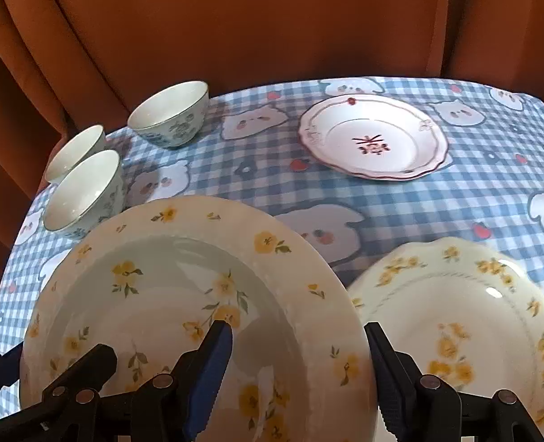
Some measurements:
Query: Which object has the greater depth, the surface at (261, 166) or the flowered plate at (190, 316)?
Result: surface at (261, 166)
Query: Tell me the distance from the viewpoint to the scalloped plate at (467, 335). Give it in centimeters. Digits only.
Result: 16.8
Query: Guess how far the surface at (351, 386) is from the lens. Give it in centimeters. Digits only.
Result: 8.0
